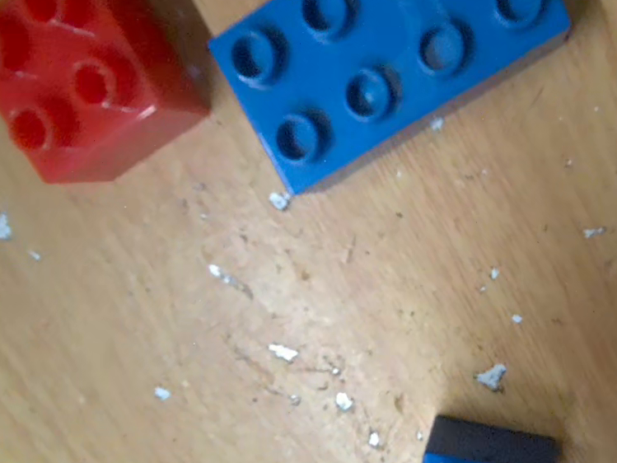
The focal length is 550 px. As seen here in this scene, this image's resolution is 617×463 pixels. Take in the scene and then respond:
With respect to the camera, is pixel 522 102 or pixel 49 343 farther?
pixel 49 343

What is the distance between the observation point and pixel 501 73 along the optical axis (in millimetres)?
108

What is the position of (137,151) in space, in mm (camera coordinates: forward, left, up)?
(146, 36, 16)

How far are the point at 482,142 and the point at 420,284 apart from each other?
0.034 metres

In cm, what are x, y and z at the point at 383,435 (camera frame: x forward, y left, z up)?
(14.0, -1.9, -4.9)

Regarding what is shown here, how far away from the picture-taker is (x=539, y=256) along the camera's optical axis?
12.1 centimetres

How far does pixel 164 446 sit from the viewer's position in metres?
0.160

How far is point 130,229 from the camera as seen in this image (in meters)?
0.155

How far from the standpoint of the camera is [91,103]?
12.9cm

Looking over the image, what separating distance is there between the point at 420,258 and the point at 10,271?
10.5cm

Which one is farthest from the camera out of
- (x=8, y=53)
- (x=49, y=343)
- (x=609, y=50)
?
(x=49, y=343)

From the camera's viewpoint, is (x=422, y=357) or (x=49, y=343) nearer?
(x=422, y=357)

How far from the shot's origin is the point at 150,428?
0.161m

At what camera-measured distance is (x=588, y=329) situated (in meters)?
0.119

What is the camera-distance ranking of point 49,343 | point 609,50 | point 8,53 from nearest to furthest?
point 609,50 → point 8,53 → point 49,343

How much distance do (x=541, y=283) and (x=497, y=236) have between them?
15 mm

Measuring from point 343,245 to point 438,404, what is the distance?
0.044 m

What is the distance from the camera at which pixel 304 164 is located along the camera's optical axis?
115 millimetres

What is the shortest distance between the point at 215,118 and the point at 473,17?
0.066 m

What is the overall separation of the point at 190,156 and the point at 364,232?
0.044 meters

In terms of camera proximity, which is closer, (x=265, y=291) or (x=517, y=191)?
(x=517, y=191)

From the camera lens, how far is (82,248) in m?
0.160

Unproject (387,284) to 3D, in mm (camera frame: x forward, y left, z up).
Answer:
(134, -20, -12)
